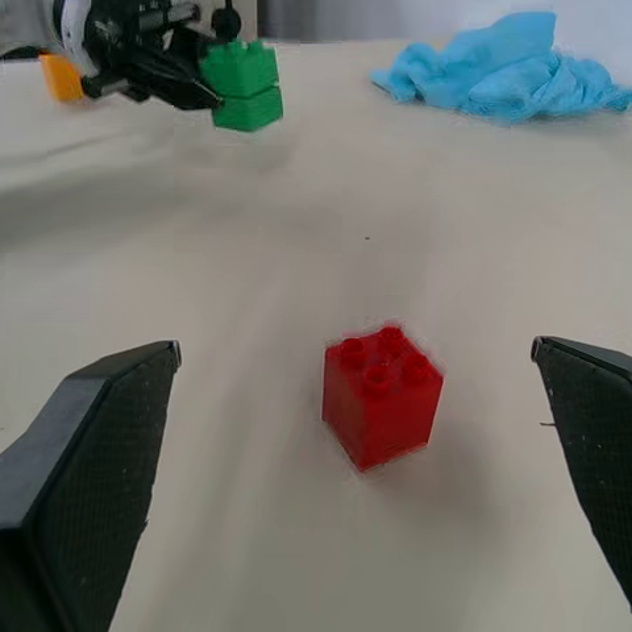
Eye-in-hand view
Which one is closer to the lens, the red block near <382, 382> or the green block near <241, 71>, in this image? the red block
Sanity check: how long is the green block near <241, 71> really? Report lengths in cm. 5.5 cm
how far the green block near <241, 71> from the red block near <382, 382>
Report lengths in cm. 28.0 cm
